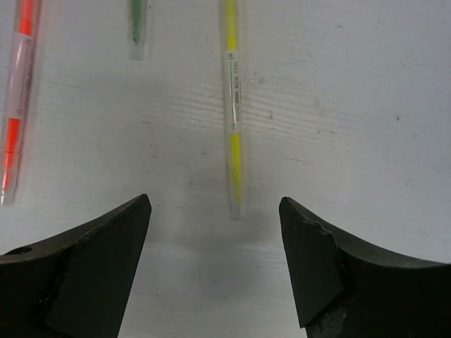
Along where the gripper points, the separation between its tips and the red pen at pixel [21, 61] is 6.9 cm.
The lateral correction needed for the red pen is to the left.
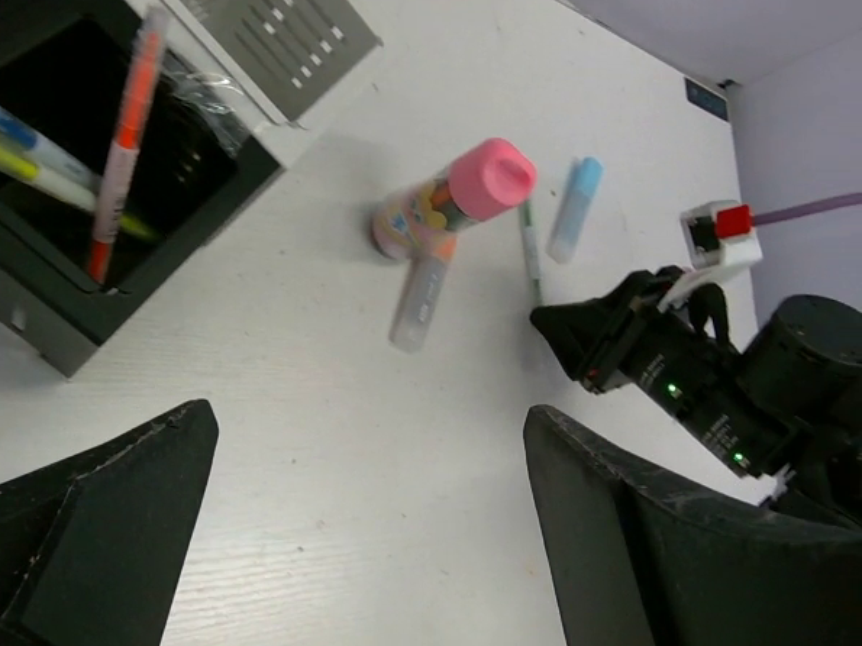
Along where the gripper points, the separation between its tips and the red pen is 13.3 cm.
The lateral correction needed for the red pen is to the left.
